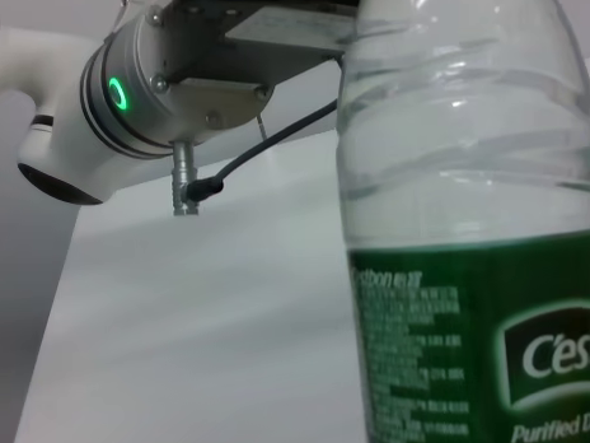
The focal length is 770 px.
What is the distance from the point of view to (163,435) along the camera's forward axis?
0.415m

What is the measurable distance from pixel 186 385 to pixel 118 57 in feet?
0.650

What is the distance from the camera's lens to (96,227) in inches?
27.39

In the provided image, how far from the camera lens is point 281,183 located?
26.98 inches

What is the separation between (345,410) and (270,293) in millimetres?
141

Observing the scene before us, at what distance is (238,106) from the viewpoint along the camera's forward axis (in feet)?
1.148

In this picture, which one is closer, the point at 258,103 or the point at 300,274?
the point at 258,103

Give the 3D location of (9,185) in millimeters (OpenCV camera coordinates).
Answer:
(-287, -36, 794)

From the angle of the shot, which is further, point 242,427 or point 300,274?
point 300,274

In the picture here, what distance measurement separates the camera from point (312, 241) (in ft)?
1.880

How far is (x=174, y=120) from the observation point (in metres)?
0.345

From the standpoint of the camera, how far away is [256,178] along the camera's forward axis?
2.325 ft

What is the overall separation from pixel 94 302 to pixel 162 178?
0.719 feet

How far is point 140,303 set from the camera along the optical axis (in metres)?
0.552

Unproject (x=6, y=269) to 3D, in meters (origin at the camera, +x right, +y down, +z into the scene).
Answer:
(-0.304, 0.051, 0.834)

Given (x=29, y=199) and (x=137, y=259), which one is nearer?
(x=137, y=259)

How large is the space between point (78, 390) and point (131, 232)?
21.2cm

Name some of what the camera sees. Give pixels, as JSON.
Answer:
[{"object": "bottle", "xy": [477, 270]}]
